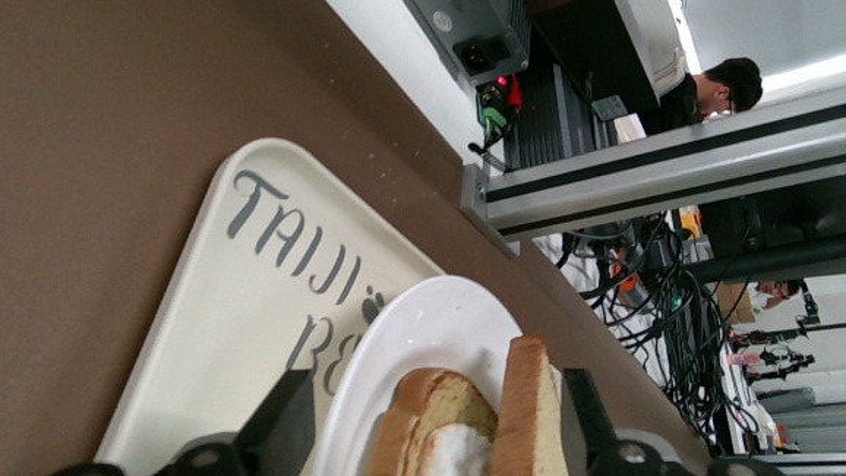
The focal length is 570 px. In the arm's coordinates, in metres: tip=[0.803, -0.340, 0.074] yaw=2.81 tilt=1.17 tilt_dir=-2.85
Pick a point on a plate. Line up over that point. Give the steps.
Plate: pixel (447, 322)
Going straight down, the gripper lands at: (243, 406)
Error right in the picture ~ 0.100 m
Error up in the picture ~ 0.046 m
Picture right, in the arm's axes = (cos(yaw), sin(yaw)) = (cos(2.81), sin(2.81)) = (-0.946, 0.326)
Picture up, in the arm's axes = (-sin(yaw), cos(yaw)) = (-0.326, -0.946)
Move = error right * picture right + error up * picture up = 0.100 * (-0.946, 0.326) + 0.046 * (-0.326, -0.946) = (-0.110, -0.011) m
Goal = tip + move = (0.803, -0.340) + (-0.110, -0.011) = (0.693, -0.351) m
Distance to move = sqrt((-0.110)**2 + (-0.011)**2) = 0.111 m
Lined up before the move (within 0.02 m)? 0.111 >= 0.02, so no
